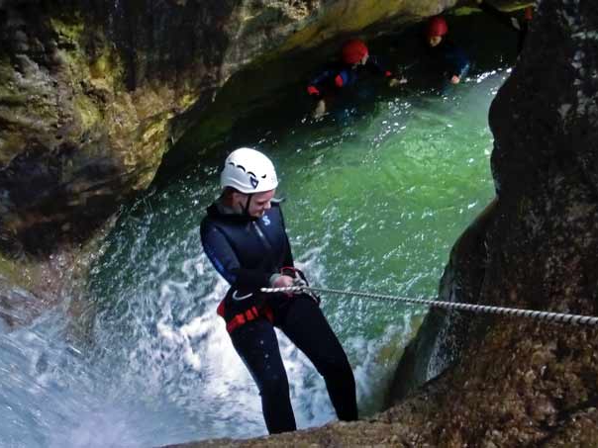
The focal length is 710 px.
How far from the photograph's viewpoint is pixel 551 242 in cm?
315

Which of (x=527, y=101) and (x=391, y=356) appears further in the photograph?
(x=391, y=356)

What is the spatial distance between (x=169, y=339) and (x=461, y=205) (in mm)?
3067

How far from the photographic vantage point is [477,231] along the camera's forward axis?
431 cm

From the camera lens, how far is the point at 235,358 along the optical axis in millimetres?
6028

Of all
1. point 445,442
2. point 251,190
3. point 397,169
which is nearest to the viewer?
point 445,442

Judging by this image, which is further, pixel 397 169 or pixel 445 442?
pixel 397 169

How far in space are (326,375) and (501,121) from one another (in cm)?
183

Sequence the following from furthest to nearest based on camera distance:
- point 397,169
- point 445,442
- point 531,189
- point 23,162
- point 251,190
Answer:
point 397,169 → point 23,162 → point 251,190 → point 531,189 → point 445,442

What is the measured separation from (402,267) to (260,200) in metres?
2.54

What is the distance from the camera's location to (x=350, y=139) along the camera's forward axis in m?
7.70

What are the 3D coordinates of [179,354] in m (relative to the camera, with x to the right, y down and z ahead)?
(-1.00, 1.10, 5.99)

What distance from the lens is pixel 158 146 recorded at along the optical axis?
6267 millimetres

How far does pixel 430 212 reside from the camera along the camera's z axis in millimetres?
6913

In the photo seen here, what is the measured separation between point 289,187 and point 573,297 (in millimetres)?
4482

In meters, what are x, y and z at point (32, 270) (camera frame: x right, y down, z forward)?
(-2.28, 0.40, 6.10)

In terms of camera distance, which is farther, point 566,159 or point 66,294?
point 66,294

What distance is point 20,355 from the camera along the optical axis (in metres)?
5.62

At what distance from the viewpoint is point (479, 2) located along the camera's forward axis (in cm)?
875

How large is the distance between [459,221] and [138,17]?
346 centimetres

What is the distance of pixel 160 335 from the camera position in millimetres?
6056

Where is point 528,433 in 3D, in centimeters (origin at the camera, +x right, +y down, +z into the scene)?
(86, 79, 269)

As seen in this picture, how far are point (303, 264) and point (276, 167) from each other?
53.1 inches
